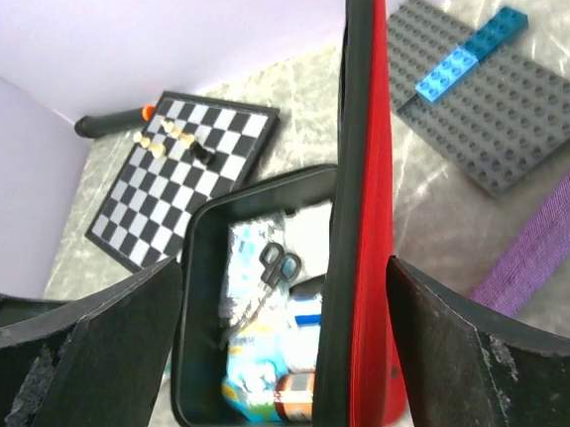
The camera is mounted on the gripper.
(1) Estimate the camera's range to point [100, 186]. Reply in plain English.
Solution: 80.8 cm or so.
(2) What is the distance between the camera and point [244, 230]? Reply in plain English.
Solution: Around 49.9 cm.
(3) Determine whether point [19, 276] or point [150, 233] is closer to the camera. Reply in plain English.
Solution: Point [150, 233] is closer to the camera.
(4) For my depth test, please say which of point [304, 82] and point [85, 91] is the farther object. Reply in plain English.
Solution: Point [85, 91] is the more distant one.
(5) If you stretched a string from point [304, 82] straight to point [244, 230], how long would it be? Reply in plain English.
Solution: About 25.2 cm apart.
(6) quick q: point [476, 171] under 16 cm from the cam?
Solution: nope
